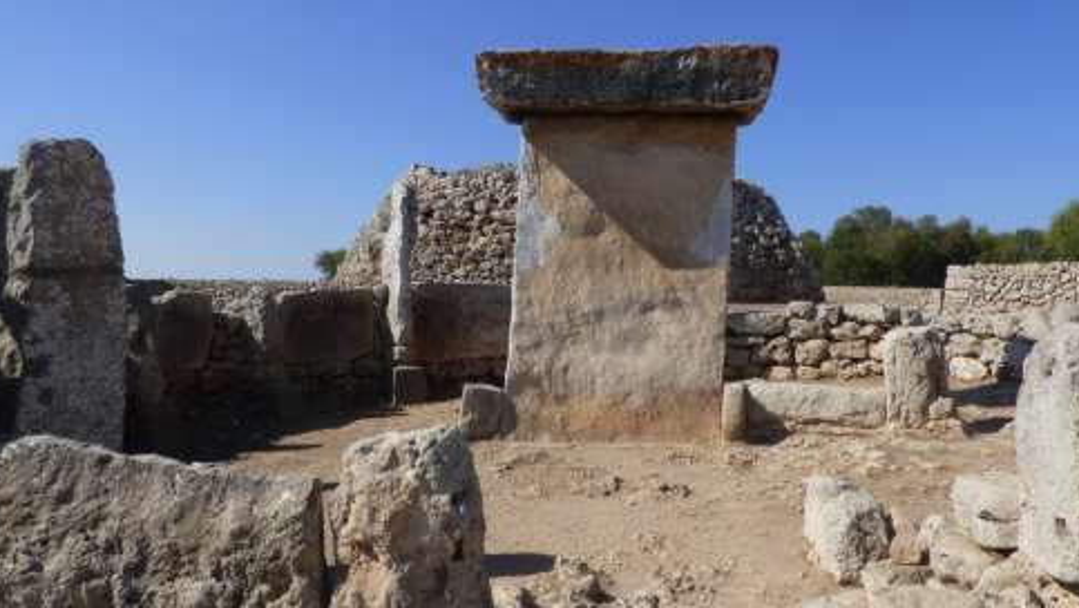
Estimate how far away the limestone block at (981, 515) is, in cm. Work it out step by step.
Edge pixels: (991, 471), (991, 549)
True span ≈ 31.7 cm
Apparent span = 549 − 471 = 78 px
Focal length ≈ 970 px
Distance = focal length × true span ÷ apparent span = 970 × 31.7 ÷ 78 = 394.2 cm
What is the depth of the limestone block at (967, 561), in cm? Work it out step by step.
Edge pixels: (931, 533), (988, 569)
True span ≈ 27.4 cm
Apparent span = √((988 − 931)² + (569 − 533)²) = 67 px
Distance = focal length × true span ÷ apparent span = 970 × 27.4 ÷ 67 = 396.7 cm
